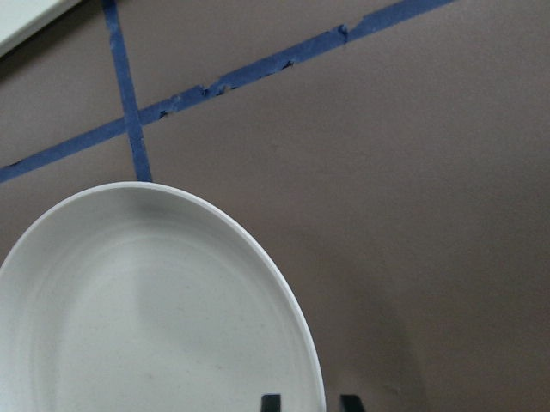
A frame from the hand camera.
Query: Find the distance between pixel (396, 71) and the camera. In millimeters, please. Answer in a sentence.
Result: Seen from the camera, pixel (396, 71) lies at a depth of 182 mm.
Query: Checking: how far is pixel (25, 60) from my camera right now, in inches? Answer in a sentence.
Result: Relative to the camera, pixel (25, 60) sits at a depth of 10.3 in.
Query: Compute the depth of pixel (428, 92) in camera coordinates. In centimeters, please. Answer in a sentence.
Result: From where the picture was taken, pixel (428, 92) is about 17.7 cm away.
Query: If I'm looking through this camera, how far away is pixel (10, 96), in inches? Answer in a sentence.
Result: From the viewpoint of this photo, pixel (10, 96) is 10.4 in away.
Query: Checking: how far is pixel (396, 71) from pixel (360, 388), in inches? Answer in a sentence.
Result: The direct distance between pixel (396, 71) and pixel (360, 388) works out to 5.7 in.
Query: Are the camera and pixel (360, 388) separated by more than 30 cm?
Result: no
